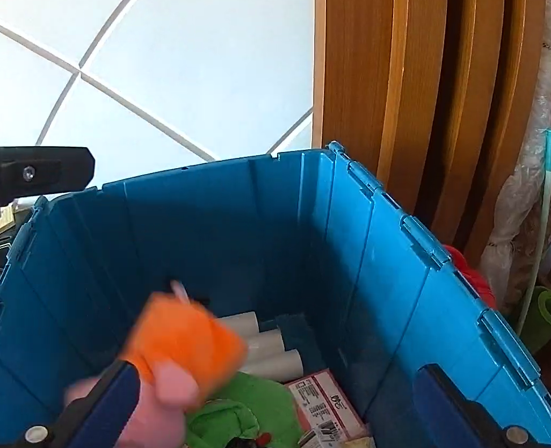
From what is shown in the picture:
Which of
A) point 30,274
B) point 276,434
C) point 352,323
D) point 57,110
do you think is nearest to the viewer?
point 30,274

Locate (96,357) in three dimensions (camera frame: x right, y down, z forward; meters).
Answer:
(-0.228, 0.161, 0.349)

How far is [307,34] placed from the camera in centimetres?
46.6

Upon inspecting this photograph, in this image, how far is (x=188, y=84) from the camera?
52.8 cm

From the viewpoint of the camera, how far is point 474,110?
0.49 metres

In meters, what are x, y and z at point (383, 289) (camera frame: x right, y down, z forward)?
(0.107, 0.063, 0.312)

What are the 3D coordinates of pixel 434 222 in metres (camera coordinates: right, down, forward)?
(0.336, -0.011, 0.646)

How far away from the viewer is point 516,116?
1.614ft

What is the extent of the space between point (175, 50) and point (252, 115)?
7.14 inches

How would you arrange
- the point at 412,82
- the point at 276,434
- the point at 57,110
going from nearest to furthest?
the point at 276,434, the point at 412,82, the point at 57,110

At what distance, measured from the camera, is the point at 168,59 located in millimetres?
506

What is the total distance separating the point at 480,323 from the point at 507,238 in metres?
0.70

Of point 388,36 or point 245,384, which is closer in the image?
point 245,384

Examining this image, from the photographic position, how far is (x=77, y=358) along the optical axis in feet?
0.99

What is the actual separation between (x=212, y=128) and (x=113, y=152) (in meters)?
0.22

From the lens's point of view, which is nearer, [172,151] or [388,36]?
[388,36]

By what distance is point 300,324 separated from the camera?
51.4 centimetres

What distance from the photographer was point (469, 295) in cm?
20.4

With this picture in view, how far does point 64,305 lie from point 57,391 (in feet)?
0.34

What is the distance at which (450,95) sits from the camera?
0.50 meters

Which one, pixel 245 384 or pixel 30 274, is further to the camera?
pixel 245 384

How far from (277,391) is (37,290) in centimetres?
30.1

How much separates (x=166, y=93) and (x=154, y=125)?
0.07m
